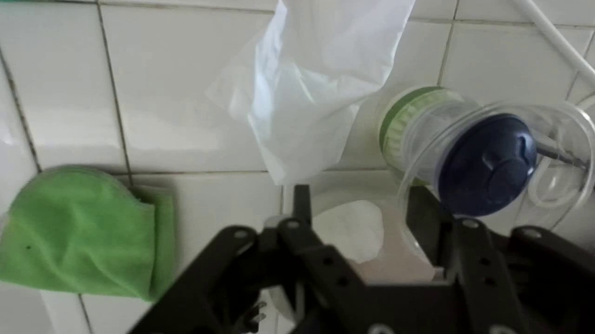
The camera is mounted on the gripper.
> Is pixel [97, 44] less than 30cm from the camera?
Yes.
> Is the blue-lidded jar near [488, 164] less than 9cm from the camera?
No.
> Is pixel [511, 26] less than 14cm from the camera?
No.
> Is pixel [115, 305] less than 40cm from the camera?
Yes.
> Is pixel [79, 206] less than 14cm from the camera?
No.
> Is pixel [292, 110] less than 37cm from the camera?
Yes.
